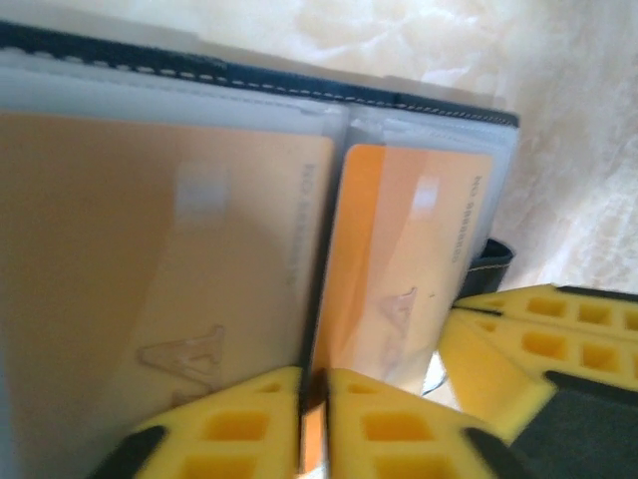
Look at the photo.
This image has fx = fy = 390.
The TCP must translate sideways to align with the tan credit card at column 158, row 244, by 0.024 m left.
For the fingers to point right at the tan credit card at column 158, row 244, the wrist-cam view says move up.
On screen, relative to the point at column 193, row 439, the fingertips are higher.
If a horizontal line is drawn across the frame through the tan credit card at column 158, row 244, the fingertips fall below it.
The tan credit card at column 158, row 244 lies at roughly 0.058 m from the camera.
